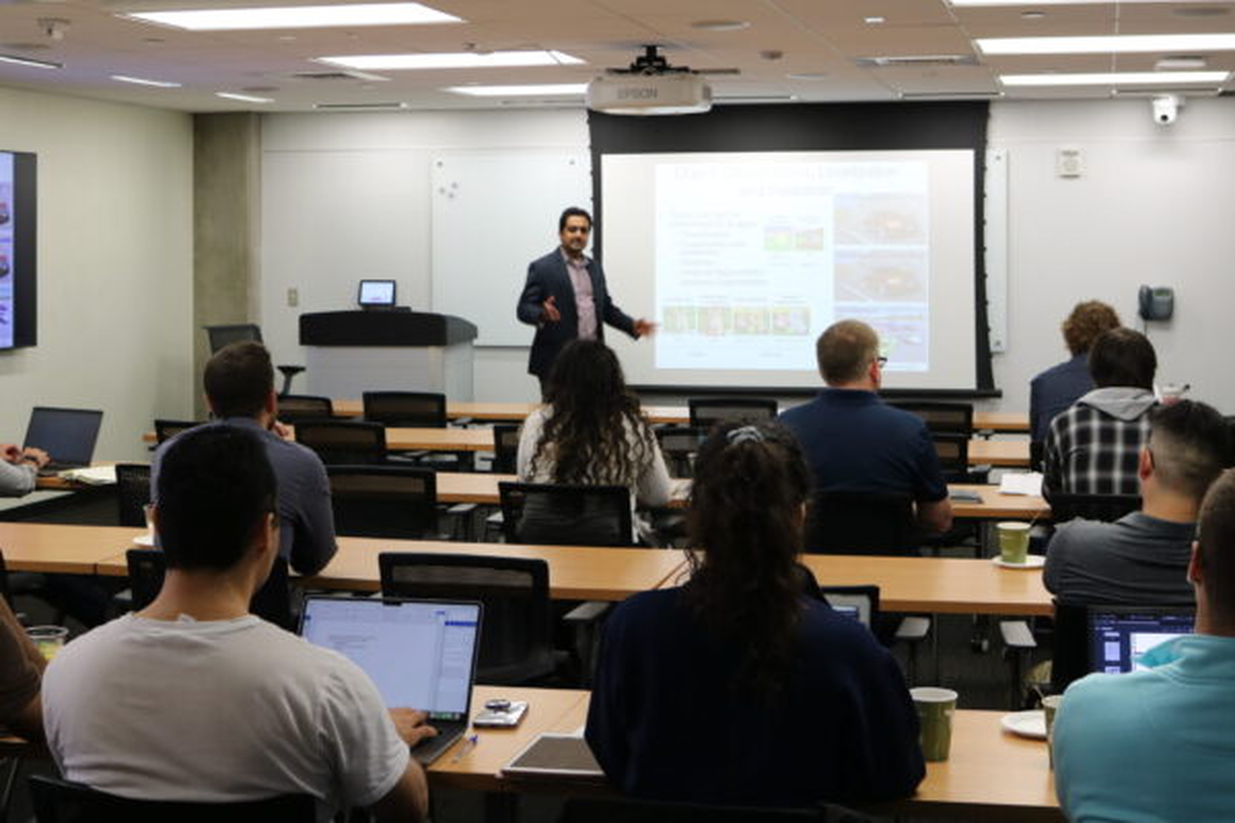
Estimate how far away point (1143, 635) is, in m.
3.361
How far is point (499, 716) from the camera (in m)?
3.604
